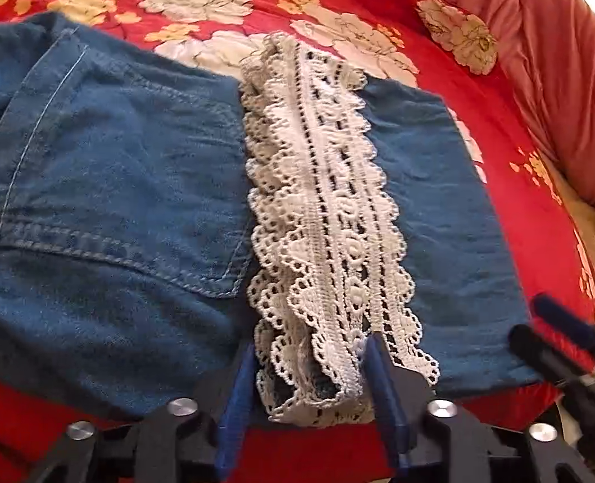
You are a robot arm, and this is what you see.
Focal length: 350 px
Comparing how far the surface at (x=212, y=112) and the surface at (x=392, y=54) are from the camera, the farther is the surface at (x=392, y=54).
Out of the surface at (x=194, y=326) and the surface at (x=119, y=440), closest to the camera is the surface at (x=119, y=440).
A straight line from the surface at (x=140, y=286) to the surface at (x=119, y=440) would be 0.044 m long.
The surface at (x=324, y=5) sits 0.367 m from the camera.
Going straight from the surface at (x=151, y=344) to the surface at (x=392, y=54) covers 0.411 m.
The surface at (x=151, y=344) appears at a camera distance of 0.089 m.
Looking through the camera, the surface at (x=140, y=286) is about 0.092 m away.
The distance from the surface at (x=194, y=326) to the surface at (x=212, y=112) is 0.105 m.
